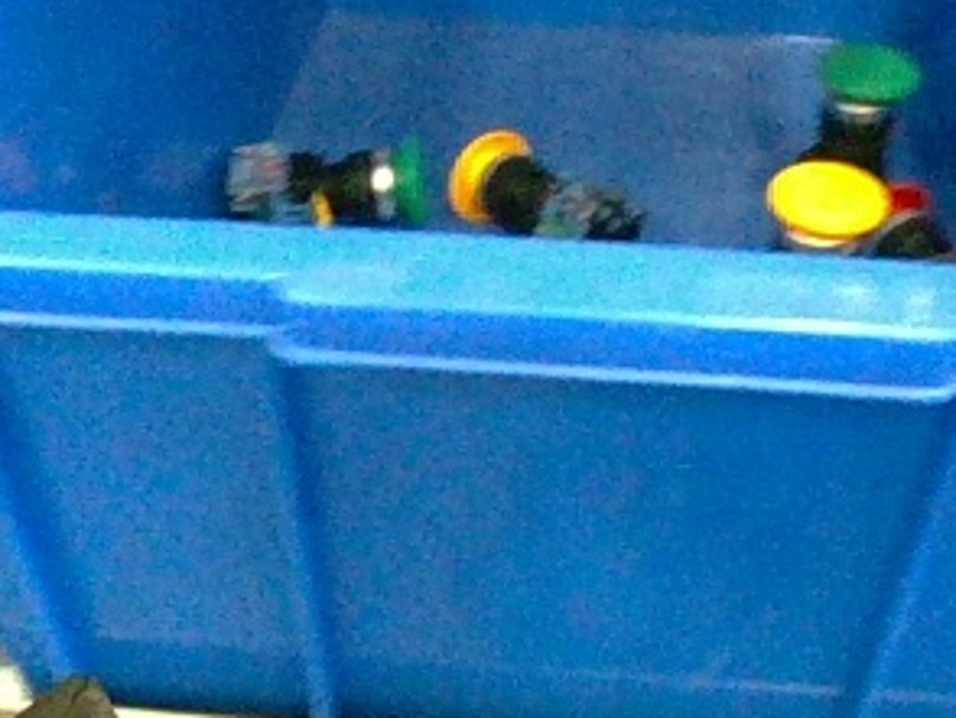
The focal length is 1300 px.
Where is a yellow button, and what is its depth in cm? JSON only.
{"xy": [827, 206], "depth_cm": 48.9}
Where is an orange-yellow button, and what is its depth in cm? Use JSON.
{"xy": [486, 160], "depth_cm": 53.7}
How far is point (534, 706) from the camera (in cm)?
32.7
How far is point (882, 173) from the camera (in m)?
0.55
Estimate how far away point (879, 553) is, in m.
0.28
